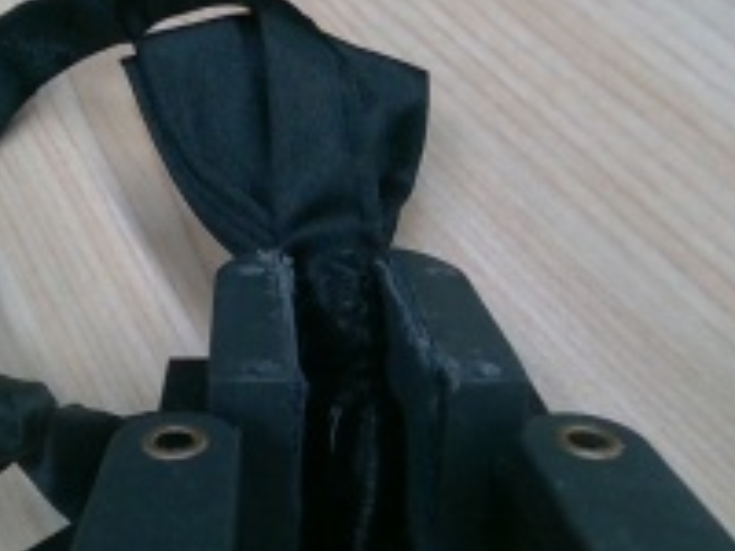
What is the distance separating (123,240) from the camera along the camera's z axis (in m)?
0.127

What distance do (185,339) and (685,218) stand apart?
0.082 metres

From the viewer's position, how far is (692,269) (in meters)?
0.130

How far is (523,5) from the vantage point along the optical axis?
0.533 feet

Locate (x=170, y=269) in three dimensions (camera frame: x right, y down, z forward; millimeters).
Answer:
(-30, -1, 119)

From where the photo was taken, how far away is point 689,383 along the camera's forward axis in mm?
119

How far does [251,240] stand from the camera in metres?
0.103

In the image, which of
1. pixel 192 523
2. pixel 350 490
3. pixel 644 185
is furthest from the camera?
pixel 644 185

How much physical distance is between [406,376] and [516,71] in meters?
0.085

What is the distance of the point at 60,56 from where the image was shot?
139 mm

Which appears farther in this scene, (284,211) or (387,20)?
(387,20)

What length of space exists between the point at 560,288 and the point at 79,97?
8.8cm

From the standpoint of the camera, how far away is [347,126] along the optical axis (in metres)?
0.112

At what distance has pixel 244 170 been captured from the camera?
0.108 metres

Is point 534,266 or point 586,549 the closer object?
point 586,549

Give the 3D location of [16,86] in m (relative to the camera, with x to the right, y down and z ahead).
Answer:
(-0.061, -0.033, 0.132)

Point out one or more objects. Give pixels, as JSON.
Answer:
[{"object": "black fabric bow tie", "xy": [277, 119]}]

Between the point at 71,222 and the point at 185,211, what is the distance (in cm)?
1.9
